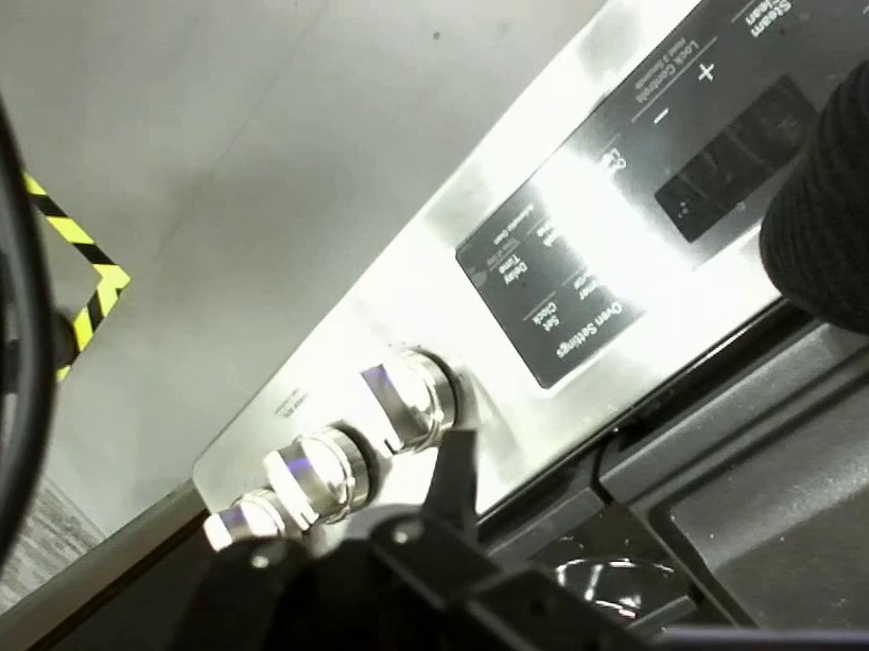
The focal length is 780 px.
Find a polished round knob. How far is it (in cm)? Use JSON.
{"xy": [315, 468], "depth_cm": 39.4}
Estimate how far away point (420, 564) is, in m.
0.107
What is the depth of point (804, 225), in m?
0.227
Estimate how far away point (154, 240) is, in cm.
153.3
